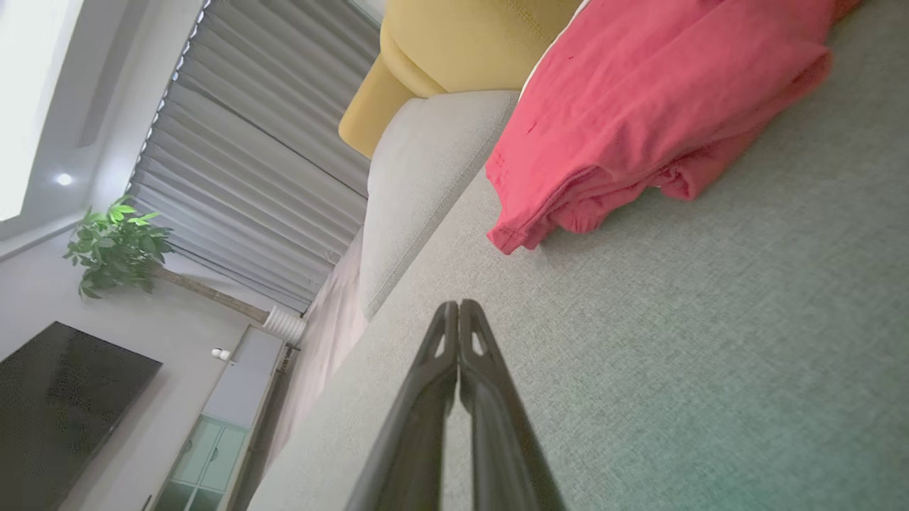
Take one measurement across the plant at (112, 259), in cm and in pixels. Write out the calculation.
Physical size: about 82.5 cm
Opposite edges: (93, 298), (138, 212)
Size in the image = sqrt((138 - 93)^2 + (298 - 212)^2) = 97 px
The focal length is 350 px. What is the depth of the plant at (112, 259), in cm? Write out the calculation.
Depth = focal length * physical size / size in the image = 350 * 82.5 / 97 = 297.7 cm
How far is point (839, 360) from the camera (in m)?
0.103
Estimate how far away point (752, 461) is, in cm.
11.0
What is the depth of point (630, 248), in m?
0.179
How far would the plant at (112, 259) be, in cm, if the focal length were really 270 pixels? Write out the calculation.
Depth = focal length * physical size / size in the image = 270 * 82.5 / 97 = 229.6 cm
